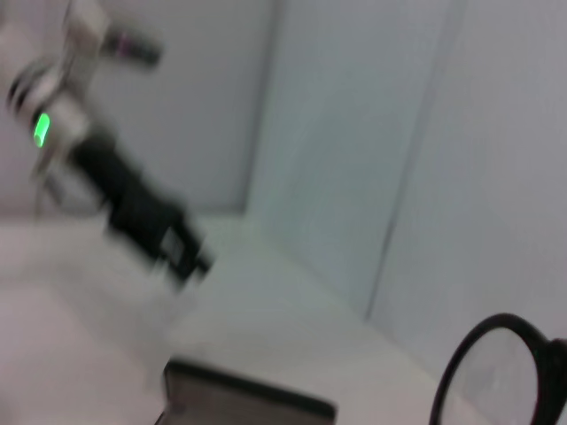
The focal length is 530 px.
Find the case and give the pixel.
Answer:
[249, 403]

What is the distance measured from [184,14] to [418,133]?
0.47 metres

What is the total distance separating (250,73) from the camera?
1.03m

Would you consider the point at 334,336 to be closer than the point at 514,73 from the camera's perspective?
No

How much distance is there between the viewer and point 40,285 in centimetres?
75.1

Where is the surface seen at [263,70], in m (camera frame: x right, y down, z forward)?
(-0.050, -0.281, 1.043)

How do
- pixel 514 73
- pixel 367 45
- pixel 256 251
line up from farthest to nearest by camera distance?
pixel 256 251 > pixel 367 45 > pixel 514 73

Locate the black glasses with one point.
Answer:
(496, 373)

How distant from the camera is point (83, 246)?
88.9 cm

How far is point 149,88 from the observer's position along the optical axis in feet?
3.07

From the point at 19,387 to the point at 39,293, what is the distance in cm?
19.8

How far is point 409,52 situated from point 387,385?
1.398ft

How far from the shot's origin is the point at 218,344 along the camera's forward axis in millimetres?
696

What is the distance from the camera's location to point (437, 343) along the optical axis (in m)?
0.68

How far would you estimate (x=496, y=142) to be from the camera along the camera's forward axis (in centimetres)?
59.3

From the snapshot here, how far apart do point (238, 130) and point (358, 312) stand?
45.4 centimetres

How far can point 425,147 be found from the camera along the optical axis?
0.68m

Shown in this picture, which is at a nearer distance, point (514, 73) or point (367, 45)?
point (514, 73)

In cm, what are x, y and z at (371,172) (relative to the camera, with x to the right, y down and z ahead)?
(11.7, -6.1, 76.5)
